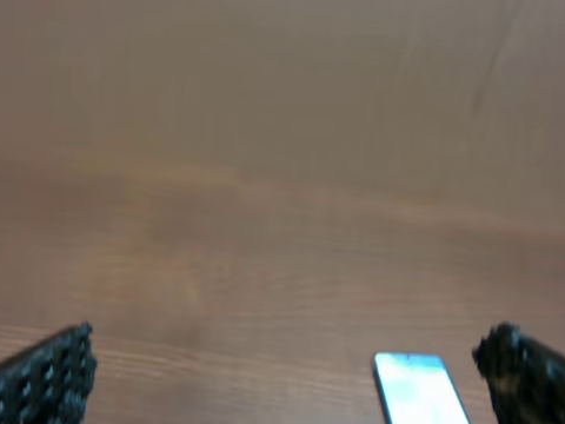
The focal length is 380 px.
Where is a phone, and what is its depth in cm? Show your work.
Location: (417, 386)
Edge pixels: (377, 388), (456, 388)
Apparent size = 456 - 377 = 79 px
Physical size: about 8.0 cm
Depth = focal length * physical size / apparent size = 380 * 8.0 / 79 = 38.5 cm
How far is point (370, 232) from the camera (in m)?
0.581
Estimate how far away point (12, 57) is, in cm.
59.3
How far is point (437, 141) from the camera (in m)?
0.642
